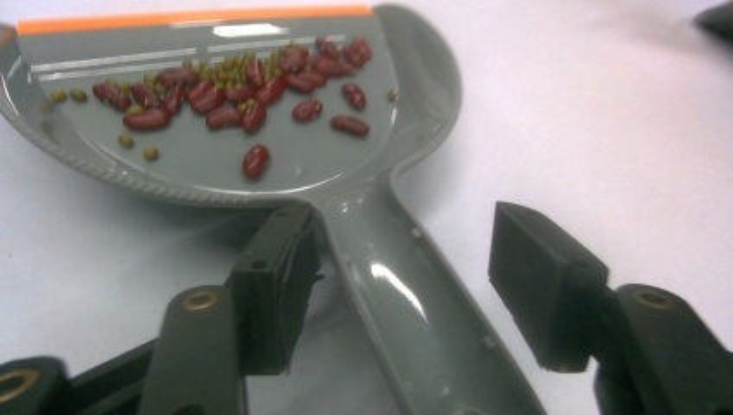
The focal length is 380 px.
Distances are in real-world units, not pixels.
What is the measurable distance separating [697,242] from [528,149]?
9.1cm

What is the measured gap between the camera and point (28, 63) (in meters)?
0.144

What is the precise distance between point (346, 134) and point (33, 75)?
0.122 metres

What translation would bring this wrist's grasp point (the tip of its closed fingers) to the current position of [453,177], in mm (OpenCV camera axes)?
(30, -21, 59)

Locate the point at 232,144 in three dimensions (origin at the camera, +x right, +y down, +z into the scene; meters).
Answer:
(-0.053, -0.025, 0.148)

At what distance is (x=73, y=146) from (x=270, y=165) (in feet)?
0.212

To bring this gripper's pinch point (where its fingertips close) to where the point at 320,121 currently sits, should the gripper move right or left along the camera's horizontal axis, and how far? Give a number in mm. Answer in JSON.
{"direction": "left", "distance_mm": 30}

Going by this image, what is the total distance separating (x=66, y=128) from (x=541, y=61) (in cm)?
25.8

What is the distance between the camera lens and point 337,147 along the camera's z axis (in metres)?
0.162

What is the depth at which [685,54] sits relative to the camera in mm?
298

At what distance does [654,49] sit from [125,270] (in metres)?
0.377

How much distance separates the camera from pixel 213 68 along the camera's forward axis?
17.2cm

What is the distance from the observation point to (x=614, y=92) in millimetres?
242

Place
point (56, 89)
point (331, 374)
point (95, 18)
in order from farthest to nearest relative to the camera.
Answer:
point (95, 18) → point (56, 89) → point (331, 374)

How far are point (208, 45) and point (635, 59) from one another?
0.292 meters

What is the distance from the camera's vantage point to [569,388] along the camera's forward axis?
5.00 inches

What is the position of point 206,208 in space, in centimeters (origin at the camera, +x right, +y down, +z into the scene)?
(-5.4, 0.0, 12.7)

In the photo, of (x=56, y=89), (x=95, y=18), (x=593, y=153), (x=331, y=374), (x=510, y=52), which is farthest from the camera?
(x=510, y=52)

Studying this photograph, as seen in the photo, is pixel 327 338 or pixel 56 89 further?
pixel 56 89

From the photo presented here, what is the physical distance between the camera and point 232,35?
0.184 metres

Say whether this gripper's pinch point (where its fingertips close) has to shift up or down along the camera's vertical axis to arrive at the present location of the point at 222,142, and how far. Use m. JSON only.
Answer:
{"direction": "up", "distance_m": 0.033}

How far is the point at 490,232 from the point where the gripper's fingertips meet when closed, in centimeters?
6.2

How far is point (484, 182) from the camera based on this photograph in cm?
17.4

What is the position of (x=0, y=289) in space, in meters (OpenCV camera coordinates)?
(-0.108, 0.024, 0.110)

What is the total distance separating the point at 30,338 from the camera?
4.13 inches

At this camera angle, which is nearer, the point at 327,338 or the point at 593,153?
the point at 327,338

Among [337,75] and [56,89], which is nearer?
[56,89]
